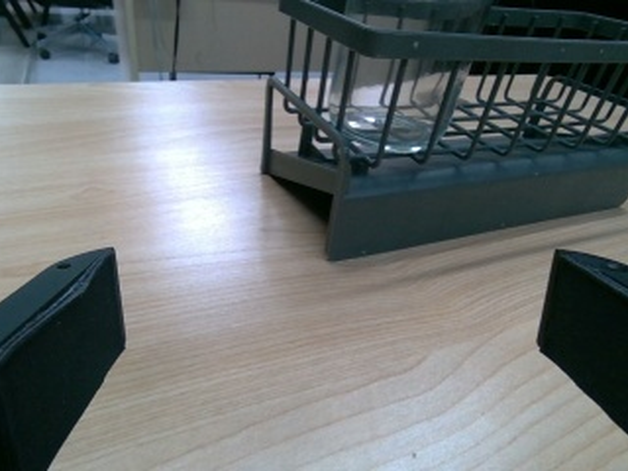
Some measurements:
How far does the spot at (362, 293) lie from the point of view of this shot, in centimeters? Its depth is about 19.3 cm.
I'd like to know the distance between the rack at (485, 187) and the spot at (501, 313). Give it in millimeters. Estimated: 66 mm.
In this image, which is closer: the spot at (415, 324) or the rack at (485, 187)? That would be the spot at (415, 324).
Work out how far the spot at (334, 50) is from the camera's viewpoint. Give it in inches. I'd say 7.8 in.
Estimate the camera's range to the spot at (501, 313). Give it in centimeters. I'd say 19.6 cm.
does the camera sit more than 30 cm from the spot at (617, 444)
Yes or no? no
